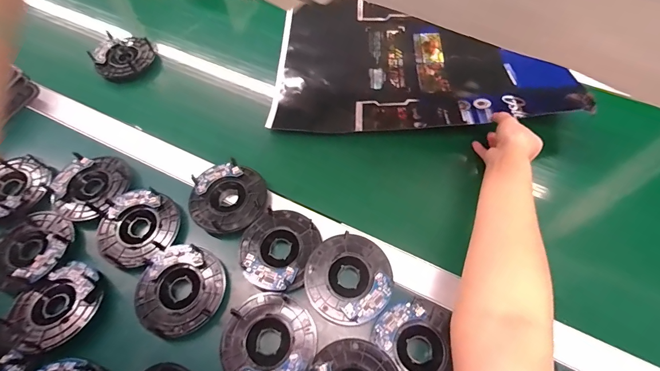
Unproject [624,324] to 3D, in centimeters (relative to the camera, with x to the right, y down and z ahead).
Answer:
(59.6, 28.2, 68.6)

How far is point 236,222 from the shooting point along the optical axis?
0.44 metres

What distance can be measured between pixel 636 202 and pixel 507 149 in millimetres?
570

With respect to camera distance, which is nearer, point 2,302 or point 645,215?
point 2,302

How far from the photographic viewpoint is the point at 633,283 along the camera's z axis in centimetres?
69.8

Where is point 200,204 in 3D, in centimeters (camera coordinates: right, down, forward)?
(-17.4, 2.6, 45.4)

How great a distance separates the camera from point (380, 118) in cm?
51.4

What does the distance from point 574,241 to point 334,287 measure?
0.72 meters

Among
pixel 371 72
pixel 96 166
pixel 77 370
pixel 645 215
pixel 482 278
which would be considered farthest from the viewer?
pixel 645 215

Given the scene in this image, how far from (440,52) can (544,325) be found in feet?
1.59

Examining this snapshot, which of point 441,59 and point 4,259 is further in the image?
point 441,59

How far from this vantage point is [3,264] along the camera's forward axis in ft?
1.38

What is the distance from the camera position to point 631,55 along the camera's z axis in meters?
0.29

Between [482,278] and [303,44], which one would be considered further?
[303,44]

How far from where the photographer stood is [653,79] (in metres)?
0.29

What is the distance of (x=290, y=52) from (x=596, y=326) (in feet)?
2.79

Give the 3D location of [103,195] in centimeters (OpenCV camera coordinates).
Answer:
(-31.2, 1.4, 46.9)

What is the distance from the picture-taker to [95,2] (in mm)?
943

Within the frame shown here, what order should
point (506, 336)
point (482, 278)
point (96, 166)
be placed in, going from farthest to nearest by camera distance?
point (96, 166) → point (482, 278) → point (506, 336)

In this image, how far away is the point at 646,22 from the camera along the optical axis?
0.27m

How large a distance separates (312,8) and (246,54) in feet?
0.95

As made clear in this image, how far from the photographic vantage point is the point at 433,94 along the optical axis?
0.54 m

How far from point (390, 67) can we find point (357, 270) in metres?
0.36
